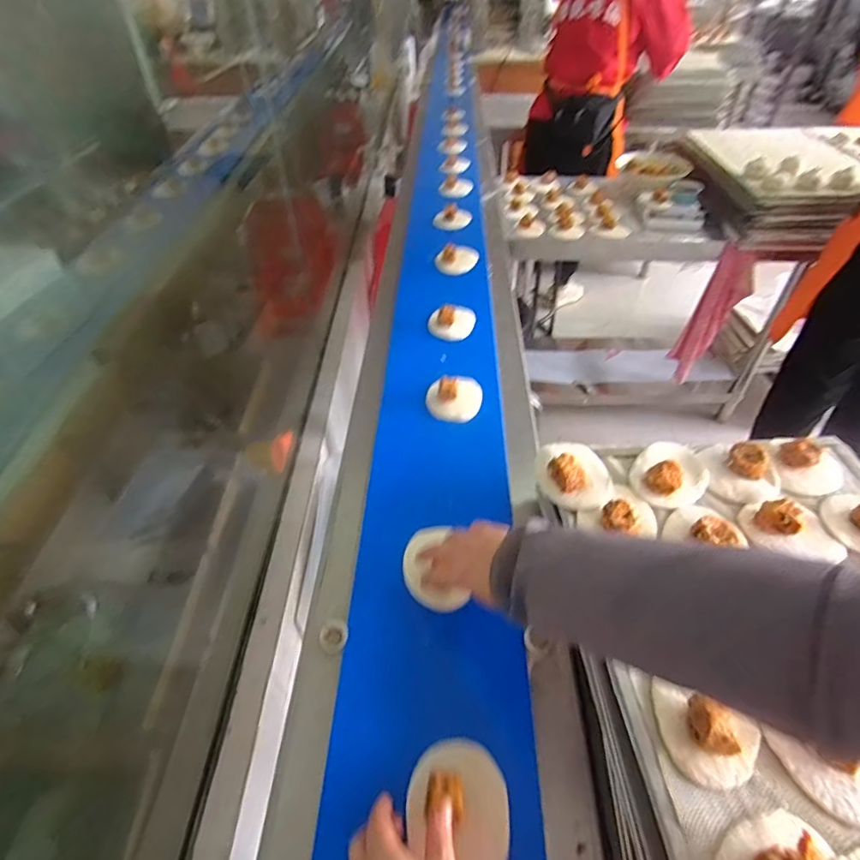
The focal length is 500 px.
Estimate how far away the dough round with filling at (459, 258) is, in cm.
117.8
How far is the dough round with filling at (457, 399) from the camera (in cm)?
83.9
